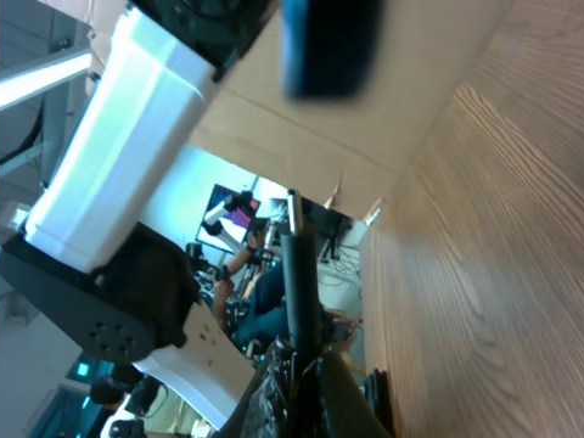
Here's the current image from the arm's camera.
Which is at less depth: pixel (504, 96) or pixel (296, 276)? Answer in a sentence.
Measured from the camera, the closer of pixel (504, 96) and pixel (296, 276) is pixel (296, 276).
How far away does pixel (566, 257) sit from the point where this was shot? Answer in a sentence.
The distance between the lens and pixel (566, 257) is 0.343 m.
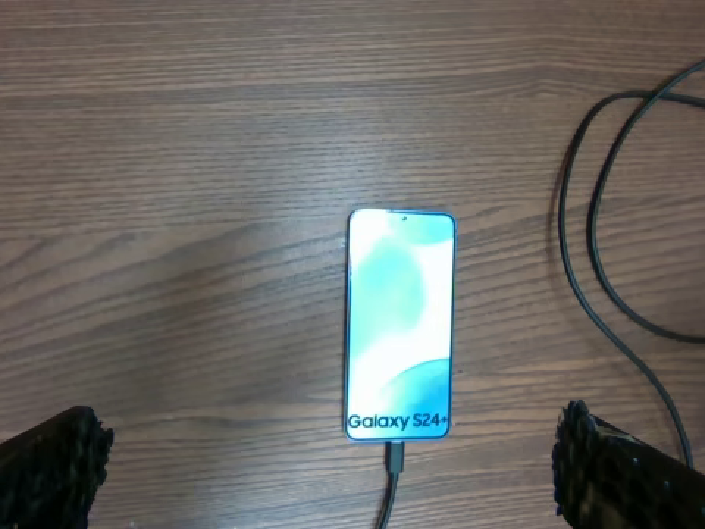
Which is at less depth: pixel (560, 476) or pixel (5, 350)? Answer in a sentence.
Measured from the camera, the closer of pixel (560, 476) and pixel (5, 350) is pixel (560, 476).
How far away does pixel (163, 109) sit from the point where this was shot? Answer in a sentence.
The distance between the lens and pixel (163, 109) is 0.309 m.
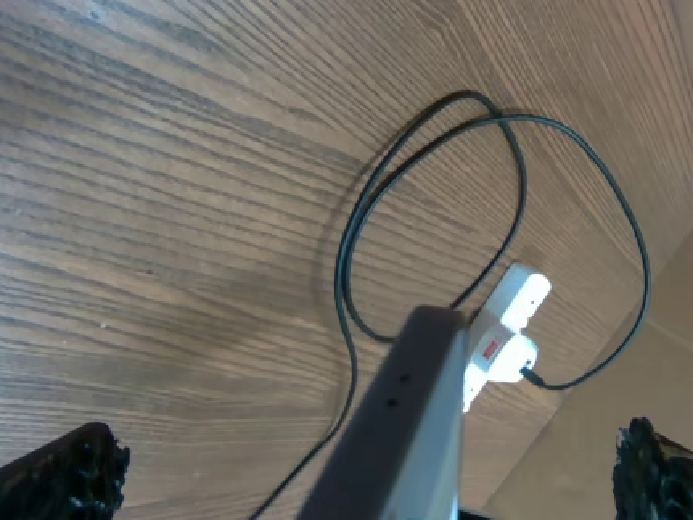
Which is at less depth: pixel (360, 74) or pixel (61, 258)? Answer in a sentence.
Measured from the camera, the closer of pixel (360, 74) and pixel (61, 258) is pixel (61, 258).
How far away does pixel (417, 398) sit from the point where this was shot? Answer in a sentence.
The distance between the lens and pixel (417, 398) is 0.061 m.
